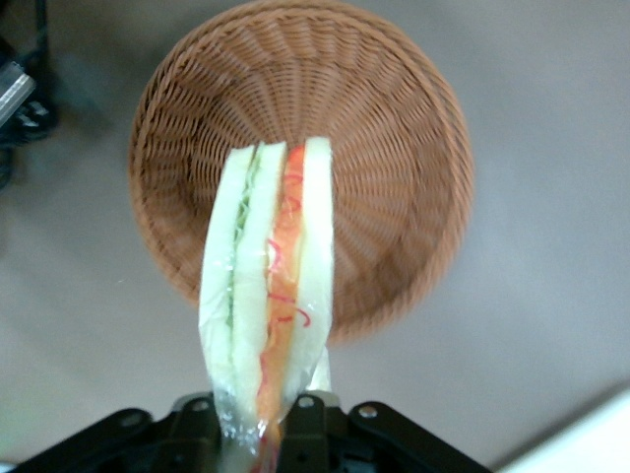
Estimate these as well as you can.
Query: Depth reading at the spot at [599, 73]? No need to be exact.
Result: 32 centimetres.
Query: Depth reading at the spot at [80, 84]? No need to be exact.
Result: 37 centimetres.
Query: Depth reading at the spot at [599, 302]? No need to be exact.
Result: 38 centimetres.
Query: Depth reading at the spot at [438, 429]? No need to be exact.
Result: 44 centimetres.
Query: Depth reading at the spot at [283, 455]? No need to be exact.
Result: 9 centimetres.
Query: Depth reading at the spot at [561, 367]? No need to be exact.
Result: 40 centimetres.
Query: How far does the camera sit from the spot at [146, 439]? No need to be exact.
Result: 11 centimetres.
